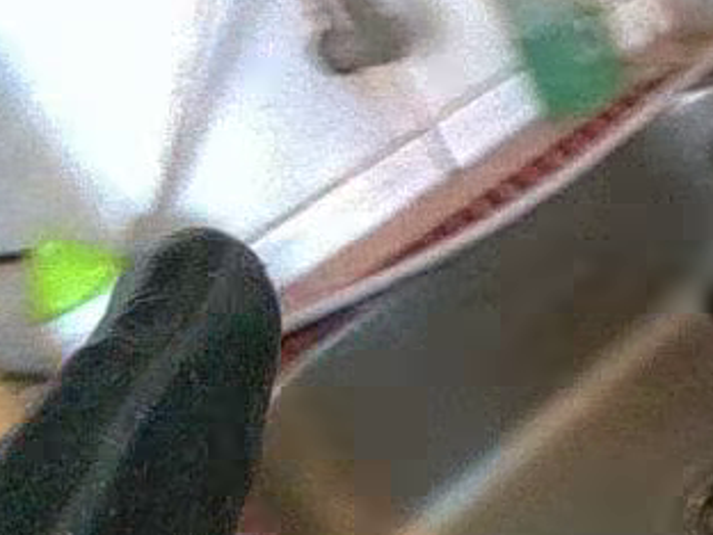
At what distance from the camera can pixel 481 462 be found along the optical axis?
1.837 ft

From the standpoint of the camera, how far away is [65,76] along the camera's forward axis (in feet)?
1.785

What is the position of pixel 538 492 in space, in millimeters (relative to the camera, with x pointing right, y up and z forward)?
(109, -137, 547)

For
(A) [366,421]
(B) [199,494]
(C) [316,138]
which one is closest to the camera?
(B) [199,494]

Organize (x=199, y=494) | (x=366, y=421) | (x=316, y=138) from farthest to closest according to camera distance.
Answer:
1. (x=316, y=138)
2. (x=366, y=421)
3. (x=199, y=494)

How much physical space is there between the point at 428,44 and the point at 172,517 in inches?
22.45

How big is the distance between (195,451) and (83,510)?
0.016 m

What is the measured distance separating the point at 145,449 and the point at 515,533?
49.2 cm

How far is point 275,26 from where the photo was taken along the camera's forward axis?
577 mm

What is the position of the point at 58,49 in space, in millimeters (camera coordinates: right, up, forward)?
(-163, 121, 541)

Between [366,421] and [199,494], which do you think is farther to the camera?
[366,421]

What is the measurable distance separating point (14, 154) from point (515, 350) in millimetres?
306

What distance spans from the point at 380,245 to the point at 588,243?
0.131 metres

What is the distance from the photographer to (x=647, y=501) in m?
0.501

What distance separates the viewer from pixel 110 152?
557 millimetres

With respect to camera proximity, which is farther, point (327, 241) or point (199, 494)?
point (327, 241)

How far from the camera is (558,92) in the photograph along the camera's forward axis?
60.7 centimetres

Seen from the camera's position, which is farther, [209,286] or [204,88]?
[204,88]

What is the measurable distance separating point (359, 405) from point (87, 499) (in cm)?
46.9

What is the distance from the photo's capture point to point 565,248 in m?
0.561

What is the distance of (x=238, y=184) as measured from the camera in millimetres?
585

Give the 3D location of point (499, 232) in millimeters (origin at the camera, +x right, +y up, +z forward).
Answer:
(85, 21, 544)

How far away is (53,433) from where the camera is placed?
6.9 centimetres
